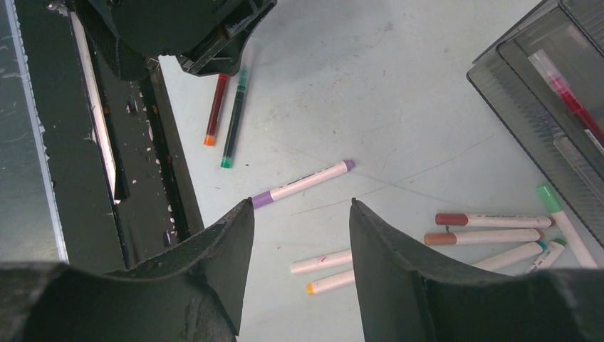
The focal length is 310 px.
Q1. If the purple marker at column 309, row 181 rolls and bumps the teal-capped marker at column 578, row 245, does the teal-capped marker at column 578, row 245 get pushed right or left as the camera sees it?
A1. right

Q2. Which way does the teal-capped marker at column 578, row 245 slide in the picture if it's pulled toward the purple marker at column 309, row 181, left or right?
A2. left

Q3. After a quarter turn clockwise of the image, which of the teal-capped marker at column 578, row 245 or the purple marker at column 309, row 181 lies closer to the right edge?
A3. the purple marker

